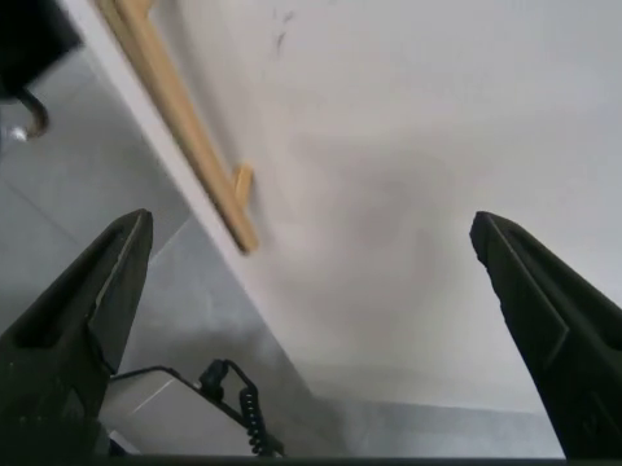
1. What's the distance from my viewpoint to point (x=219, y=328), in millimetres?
I'd say 786 millimetres.
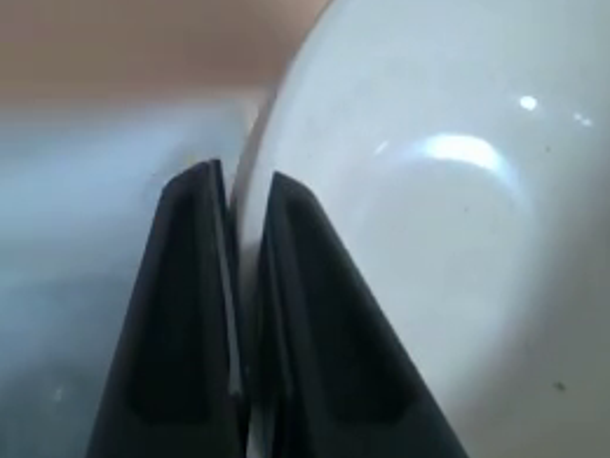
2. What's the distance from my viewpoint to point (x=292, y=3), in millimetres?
I'd say 232 millimetres.
